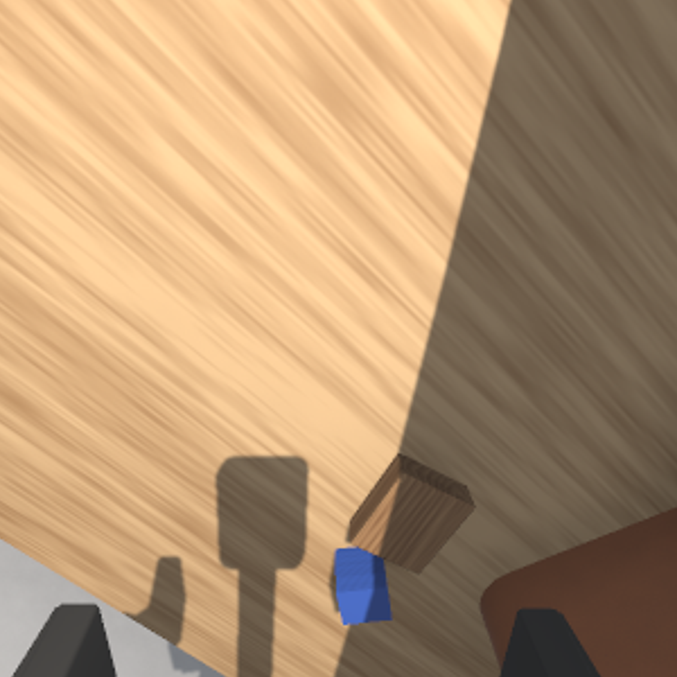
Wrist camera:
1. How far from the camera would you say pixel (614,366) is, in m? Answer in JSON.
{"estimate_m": 0.223}
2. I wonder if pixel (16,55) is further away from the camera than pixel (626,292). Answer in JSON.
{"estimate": false}
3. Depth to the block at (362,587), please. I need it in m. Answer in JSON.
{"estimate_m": 0.222}
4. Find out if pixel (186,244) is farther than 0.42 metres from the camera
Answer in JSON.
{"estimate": false}
